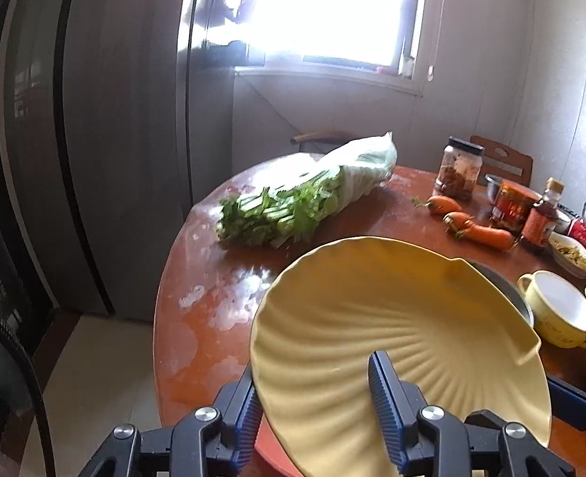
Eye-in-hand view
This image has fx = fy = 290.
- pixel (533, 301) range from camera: 9.3 in
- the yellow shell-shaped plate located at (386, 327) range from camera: 5.5 in
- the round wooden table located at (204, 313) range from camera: 9.6 in
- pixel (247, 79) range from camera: 48.5 in
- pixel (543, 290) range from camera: 10.3 in
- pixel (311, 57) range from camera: 48.7 in
